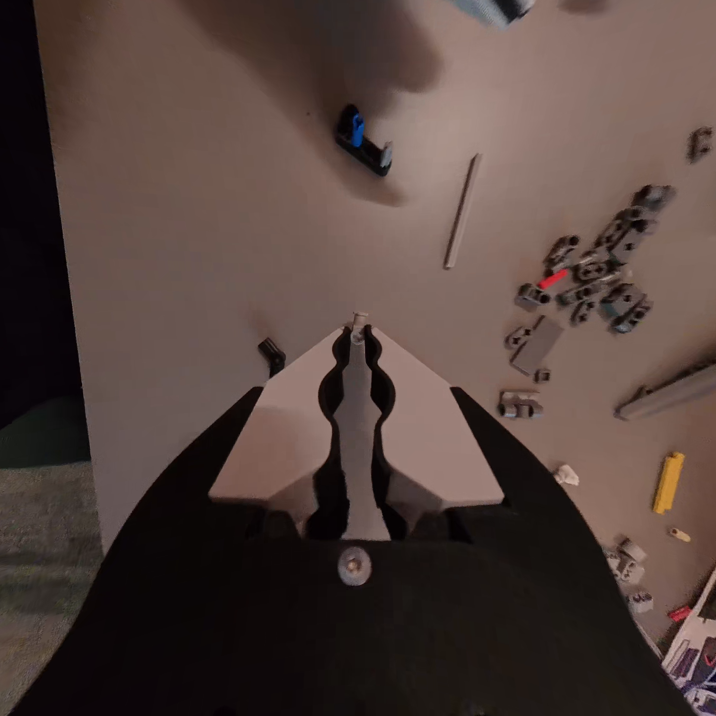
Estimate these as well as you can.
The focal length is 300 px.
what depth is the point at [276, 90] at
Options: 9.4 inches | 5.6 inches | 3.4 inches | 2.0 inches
5.6 inches
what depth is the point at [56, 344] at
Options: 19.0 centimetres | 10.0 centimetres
19.0 centimetres
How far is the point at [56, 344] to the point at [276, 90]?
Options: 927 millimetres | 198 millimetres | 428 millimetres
198 millimetres
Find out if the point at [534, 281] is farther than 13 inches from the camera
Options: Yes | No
No
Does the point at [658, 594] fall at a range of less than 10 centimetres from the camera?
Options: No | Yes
No
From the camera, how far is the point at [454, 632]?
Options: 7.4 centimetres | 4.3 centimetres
4.3 centimetres
